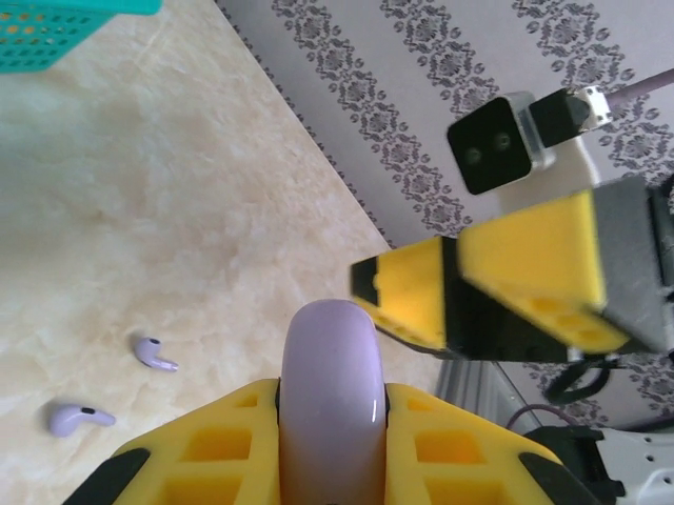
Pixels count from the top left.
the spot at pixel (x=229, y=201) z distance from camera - 0.407 m
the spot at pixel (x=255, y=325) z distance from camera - 0.354 m
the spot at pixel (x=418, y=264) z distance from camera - 0.203 m
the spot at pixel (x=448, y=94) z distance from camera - 0.602 m
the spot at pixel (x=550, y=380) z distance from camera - 0.701 m
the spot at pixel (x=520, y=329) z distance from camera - 0.191 m
